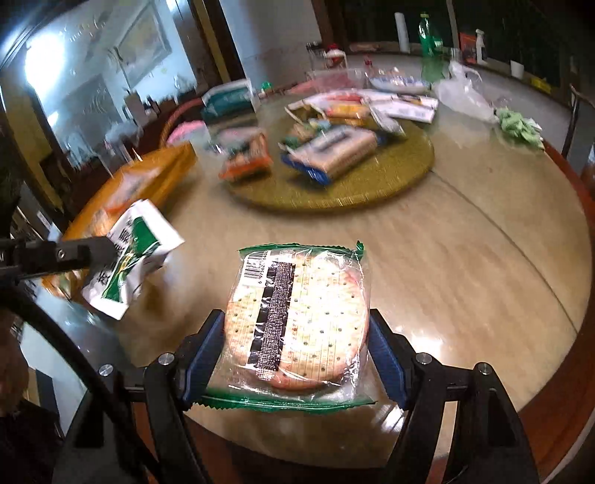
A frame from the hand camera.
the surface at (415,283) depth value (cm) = 16
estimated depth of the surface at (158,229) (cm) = 11
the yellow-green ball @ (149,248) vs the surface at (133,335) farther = not visible
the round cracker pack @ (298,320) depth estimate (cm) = 10
